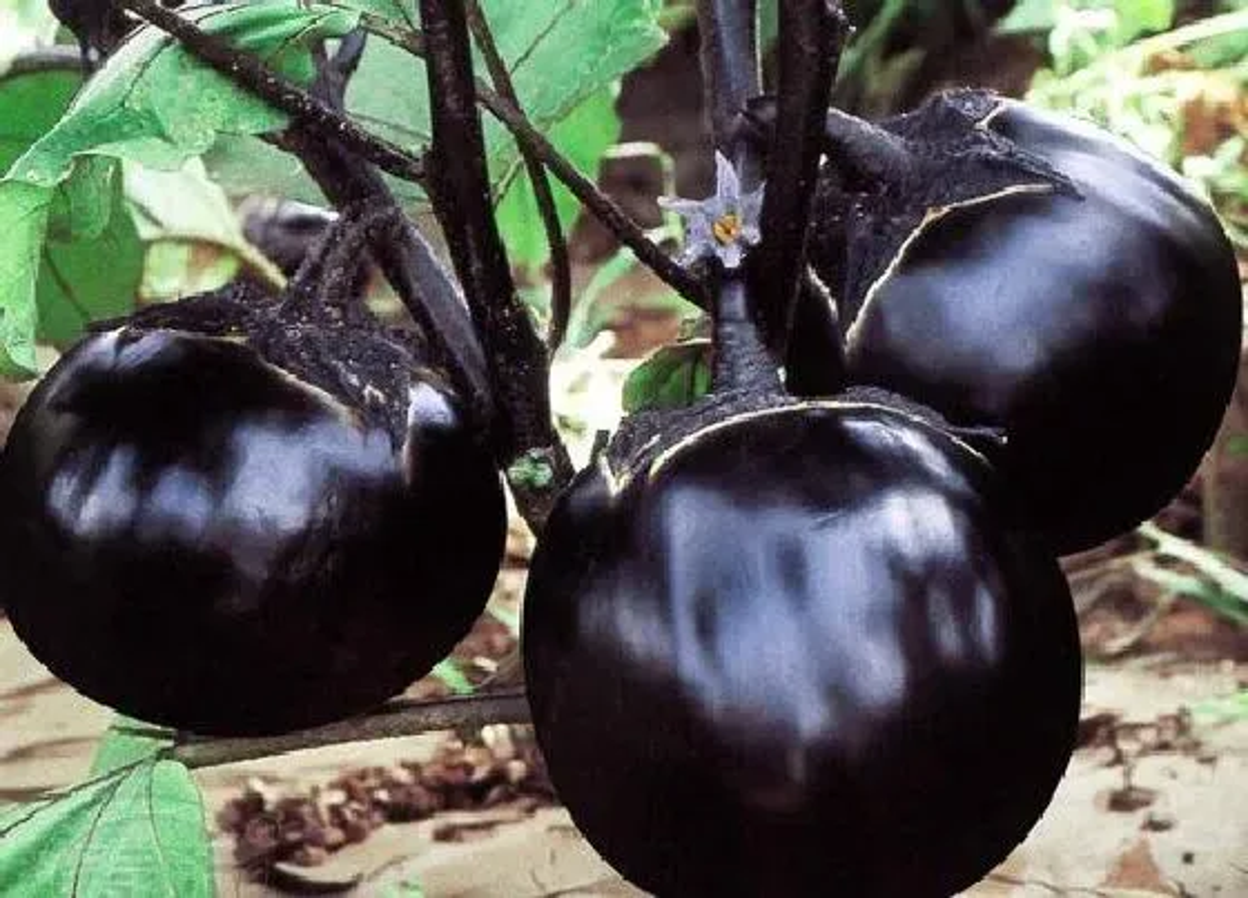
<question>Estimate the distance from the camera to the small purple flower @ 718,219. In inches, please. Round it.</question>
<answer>33 in</answer>
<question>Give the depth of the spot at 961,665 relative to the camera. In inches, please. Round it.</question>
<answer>31 in</answer>
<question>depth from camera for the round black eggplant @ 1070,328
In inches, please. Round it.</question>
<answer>33 in</answer>
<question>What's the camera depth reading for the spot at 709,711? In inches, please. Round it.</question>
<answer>31 in</answer>
